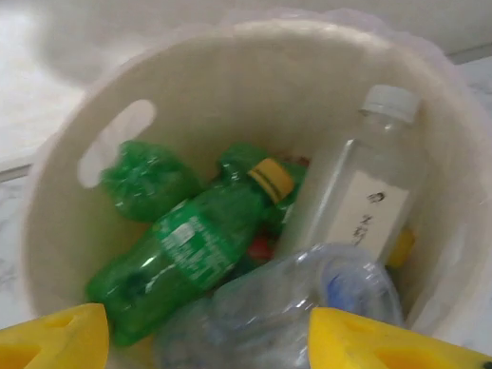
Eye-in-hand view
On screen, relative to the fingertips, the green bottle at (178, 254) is higher.
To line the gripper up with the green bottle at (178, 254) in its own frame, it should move 2.0 centimetres left and 6.8 centimetres down.
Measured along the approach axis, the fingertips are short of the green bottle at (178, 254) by 12.5 centimetres.
